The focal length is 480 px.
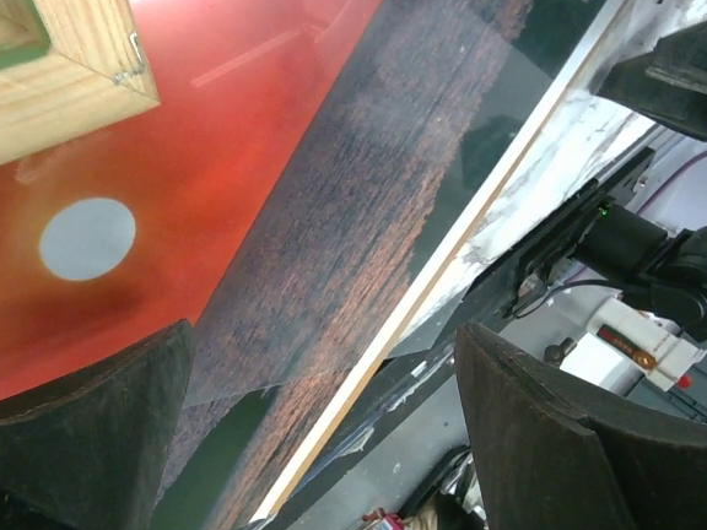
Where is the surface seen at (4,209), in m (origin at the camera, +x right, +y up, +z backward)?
(-0.081, 0.013, -0.109)

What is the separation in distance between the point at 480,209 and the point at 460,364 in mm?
158

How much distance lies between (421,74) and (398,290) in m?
0.125

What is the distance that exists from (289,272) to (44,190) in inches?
3.88

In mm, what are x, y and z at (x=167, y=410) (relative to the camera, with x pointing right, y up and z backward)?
(-49, -38, -125)

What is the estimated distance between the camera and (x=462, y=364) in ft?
0.462

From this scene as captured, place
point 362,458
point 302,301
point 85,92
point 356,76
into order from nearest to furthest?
point 85,92, point 356,76, point 302,301, point 362,458

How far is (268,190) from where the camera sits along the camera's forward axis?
16.3cm

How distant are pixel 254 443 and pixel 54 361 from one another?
0.480ft

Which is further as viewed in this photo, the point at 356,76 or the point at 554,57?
the point at 554,57

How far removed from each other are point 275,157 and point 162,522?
0.678 feet

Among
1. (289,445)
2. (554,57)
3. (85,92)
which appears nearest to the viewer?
(85,92)

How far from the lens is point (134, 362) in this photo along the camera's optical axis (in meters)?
0.107

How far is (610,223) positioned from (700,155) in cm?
28.0

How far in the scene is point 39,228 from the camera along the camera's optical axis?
117 mm

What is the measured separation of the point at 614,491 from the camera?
0.063 metres

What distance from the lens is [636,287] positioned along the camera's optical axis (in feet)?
1.360

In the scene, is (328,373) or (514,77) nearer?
(514,77)

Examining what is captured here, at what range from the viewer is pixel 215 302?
17.7cm

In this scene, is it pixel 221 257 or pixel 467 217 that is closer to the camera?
pixel 221 257

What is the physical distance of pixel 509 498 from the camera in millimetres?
101

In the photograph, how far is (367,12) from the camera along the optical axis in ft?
0.485

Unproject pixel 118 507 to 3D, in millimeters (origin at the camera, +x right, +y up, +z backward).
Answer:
(-49, -50, -97)
